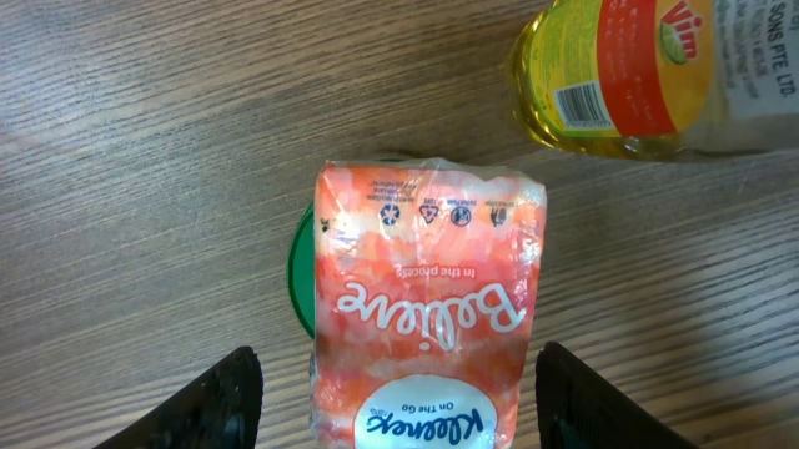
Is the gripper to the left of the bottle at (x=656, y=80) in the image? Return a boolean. True
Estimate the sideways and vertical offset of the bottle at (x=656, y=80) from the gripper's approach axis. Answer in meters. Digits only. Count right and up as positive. [0.064, 0.061]
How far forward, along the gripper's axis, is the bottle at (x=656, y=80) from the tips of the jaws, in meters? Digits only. 0.033
